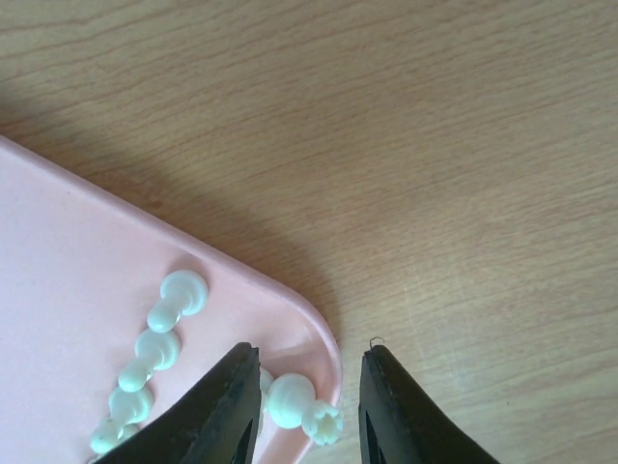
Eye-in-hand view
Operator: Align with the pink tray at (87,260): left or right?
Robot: Left
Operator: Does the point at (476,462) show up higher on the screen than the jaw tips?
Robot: No
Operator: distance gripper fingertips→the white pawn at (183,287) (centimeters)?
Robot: 5 cm
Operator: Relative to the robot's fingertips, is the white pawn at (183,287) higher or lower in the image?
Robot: Higher
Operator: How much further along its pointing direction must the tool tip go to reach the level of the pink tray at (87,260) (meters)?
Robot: 0.04 m
